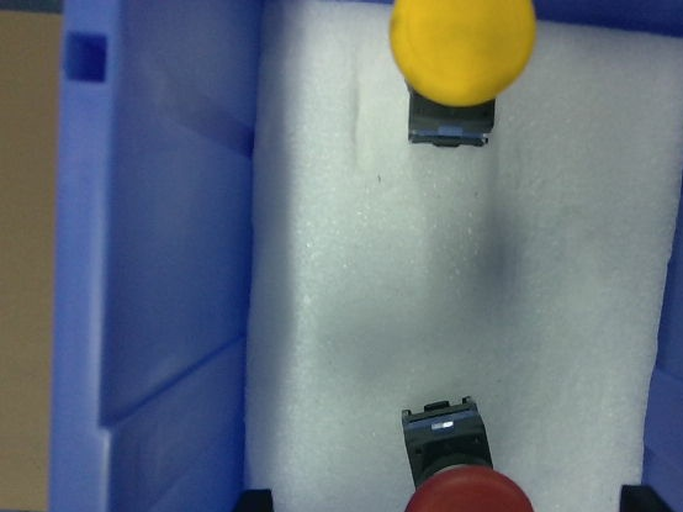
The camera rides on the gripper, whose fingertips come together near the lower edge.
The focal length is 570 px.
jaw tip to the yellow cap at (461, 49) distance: 122mm.
